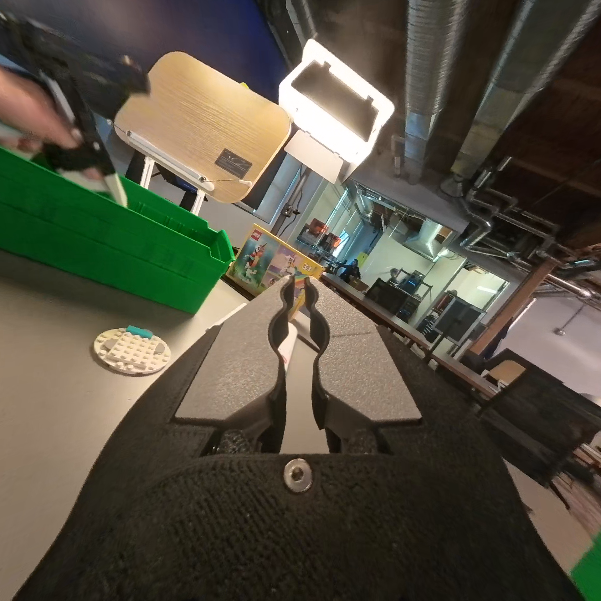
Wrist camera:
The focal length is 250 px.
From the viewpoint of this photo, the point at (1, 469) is 127 mm away.
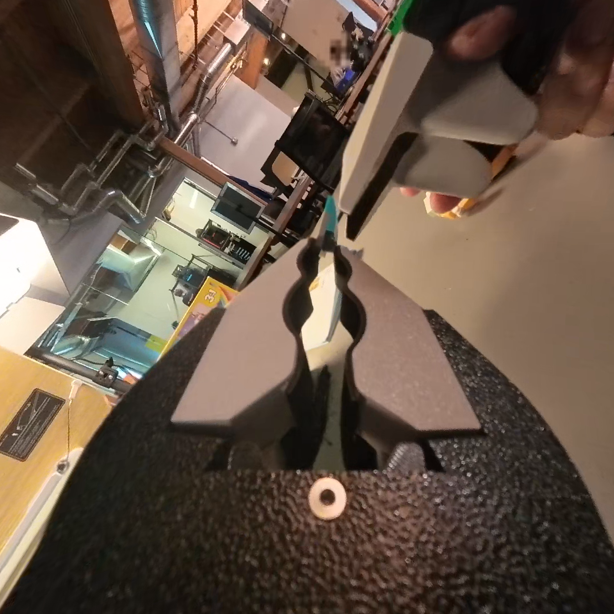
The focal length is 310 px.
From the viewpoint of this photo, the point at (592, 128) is 128 mm away.
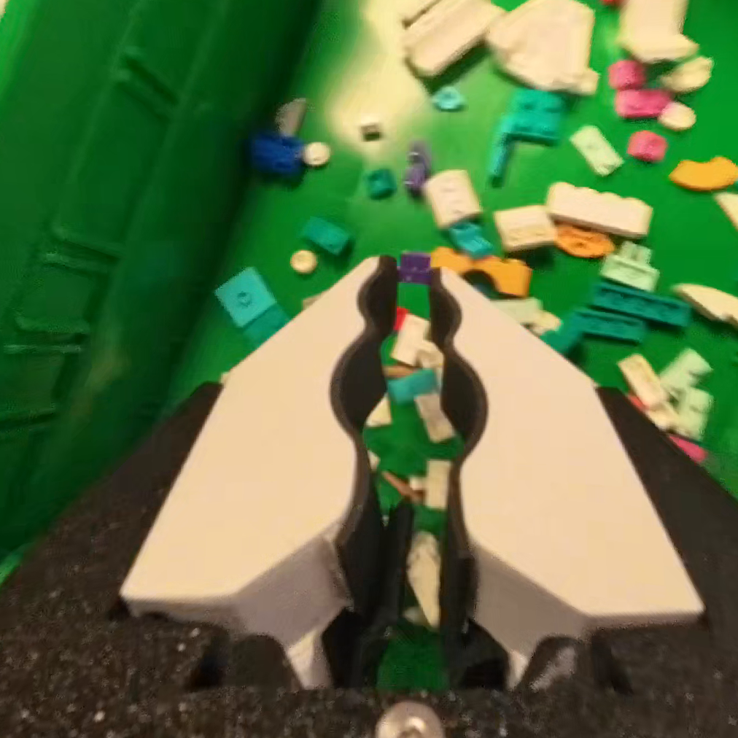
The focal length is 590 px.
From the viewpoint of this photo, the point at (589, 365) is 199 mm away.
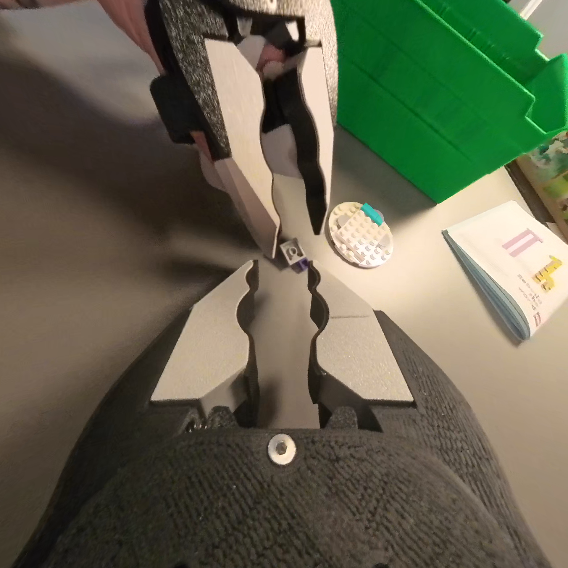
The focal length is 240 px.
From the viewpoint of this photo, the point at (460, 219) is 268 mm away.
